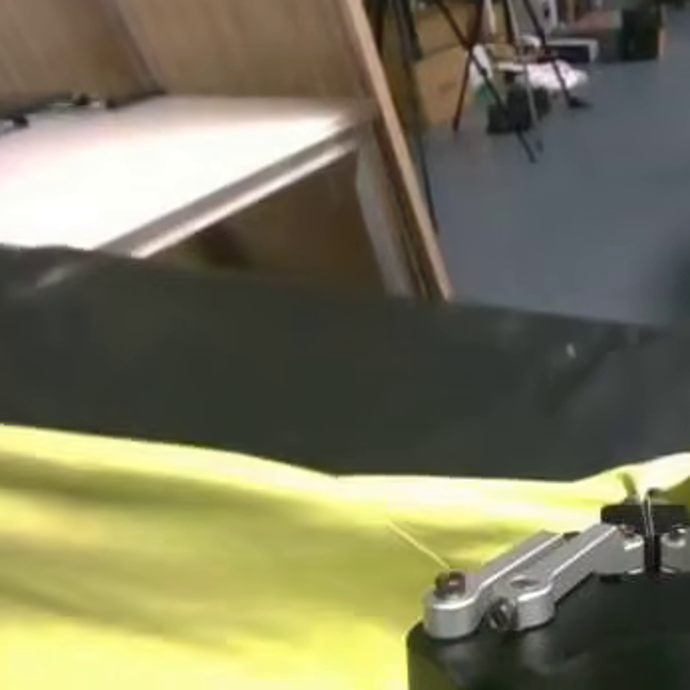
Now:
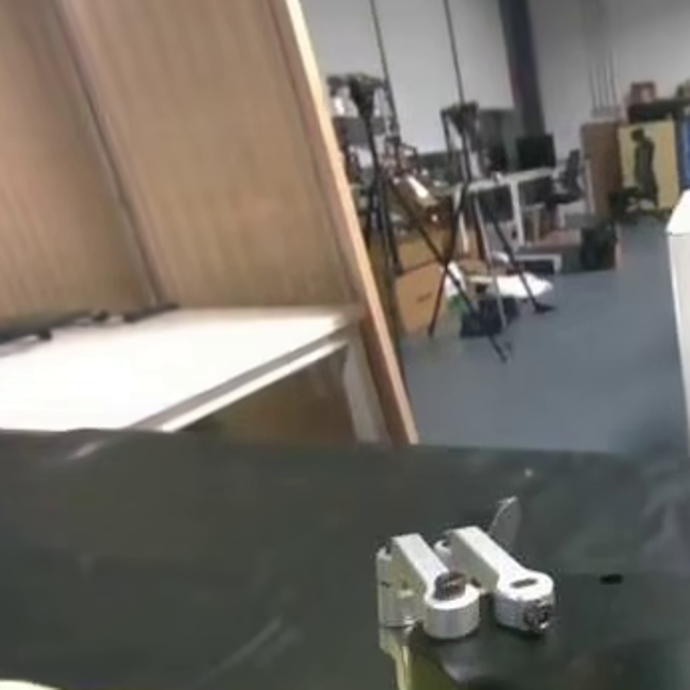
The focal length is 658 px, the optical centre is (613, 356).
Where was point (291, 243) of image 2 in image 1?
[288, 17]
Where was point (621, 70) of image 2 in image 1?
out of view
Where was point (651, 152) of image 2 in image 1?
out of view
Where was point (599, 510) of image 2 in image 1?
[662, 412]
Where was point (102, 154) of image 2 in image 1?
out of view
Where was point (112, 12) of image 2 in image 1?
out of view
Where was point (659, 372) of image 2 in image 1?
out of view
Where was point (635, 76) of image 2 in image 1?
out of view
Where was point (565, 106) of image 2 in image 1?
out of view
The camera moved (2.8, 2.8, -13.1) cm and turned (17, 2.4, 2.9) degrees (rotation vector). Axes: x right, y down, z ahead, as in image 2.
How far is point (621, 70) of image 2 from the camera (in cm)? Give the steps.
Same point in image 1: out of view, so can't triangulate
Estimated depth ≈ 606.1 cm
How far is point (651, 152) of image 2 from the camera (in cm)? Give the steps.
Same point in image 1: out of view, so can't triangulate
Estimated depth ≈ 592.1 cm
